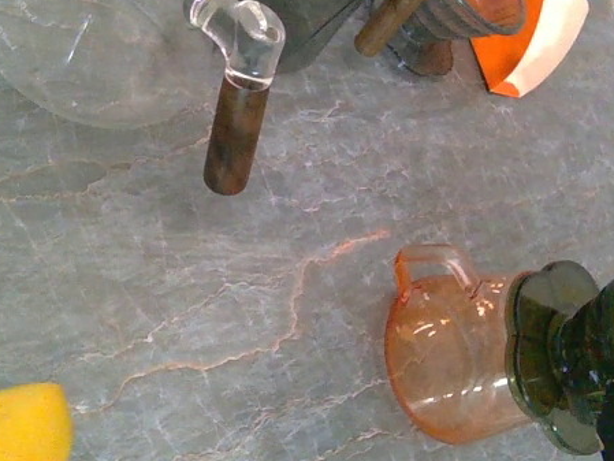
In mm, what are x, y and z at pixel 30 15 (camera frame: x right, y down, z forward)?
(-139, -108, 270)

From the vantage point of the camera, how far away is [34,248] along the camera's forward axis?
24.0cm

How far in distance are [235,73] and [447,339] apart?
0.581 ft

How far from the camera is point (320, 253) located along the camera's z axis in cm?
32.7

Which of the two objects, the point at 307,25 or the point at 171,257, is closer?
the point at 171,257

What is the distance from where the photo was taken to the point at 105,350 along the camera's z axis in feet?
0.800

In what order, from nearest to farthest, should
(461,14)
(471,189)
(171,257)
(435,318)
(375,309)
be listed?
(171,257), (435,318), (375,309), (461,14), (471,189)

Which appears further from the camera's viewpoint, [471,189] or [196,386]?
[471,189]

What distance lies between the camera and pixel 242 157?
0.816 feet

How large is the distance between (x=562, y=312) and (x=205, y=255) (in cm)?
18.4

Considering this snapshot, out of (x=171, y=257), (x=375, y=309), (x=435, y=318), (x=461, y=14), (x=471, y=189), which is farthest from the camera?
(x=471, y=189)

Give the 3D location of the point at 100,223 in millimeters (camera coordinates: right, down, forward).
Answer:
(-98, -3, 259)

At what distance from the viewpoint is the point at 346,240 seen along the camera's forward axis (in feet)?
1.123

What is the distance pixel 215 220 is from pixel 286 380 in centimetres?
9.4

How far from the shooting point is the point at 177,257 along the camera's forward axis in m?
0.276

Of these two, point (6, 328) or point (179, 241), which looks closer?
point (6, 328)

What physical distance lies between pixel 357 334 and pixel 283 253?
2.63 inches

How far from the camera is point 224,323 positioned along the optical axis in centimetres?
27.9

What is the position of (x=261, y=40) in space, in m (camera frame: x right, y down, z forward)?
(-0.018, -0.075, 0.209)

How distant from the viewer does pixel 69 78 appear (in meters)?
0.271

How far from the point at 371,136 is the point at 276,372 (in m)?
0.184

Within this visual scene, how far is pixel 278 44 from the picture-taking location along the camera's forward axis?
21.3cm
